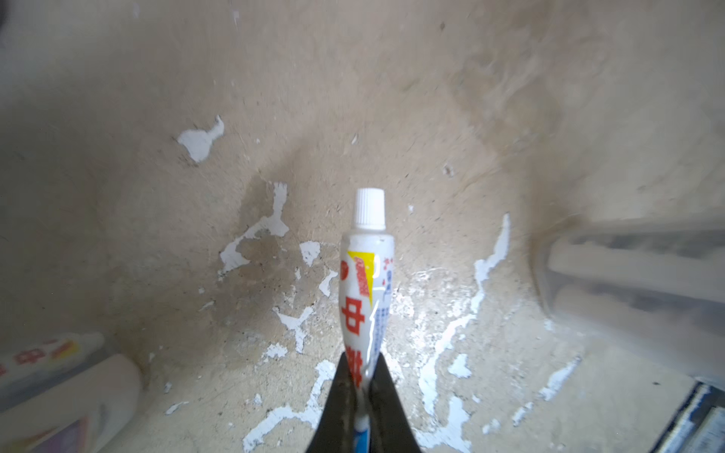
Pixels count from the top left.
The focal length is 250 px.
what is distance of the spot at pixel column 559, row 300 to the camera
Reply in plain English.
Relative to the camera, the spot at pixel column 559, row 300 sits at a depth of 17.1 centimeters.
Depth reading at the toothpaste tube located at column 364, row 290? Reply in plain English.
The distance between the lens and the toothpaste tube located at column 364, row 290 is 8.1 centimeters.
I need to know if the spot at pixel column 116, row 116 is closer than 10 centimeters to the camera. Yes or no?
No
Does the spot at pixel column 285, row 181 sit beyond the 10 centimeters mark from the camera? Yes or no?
Yes
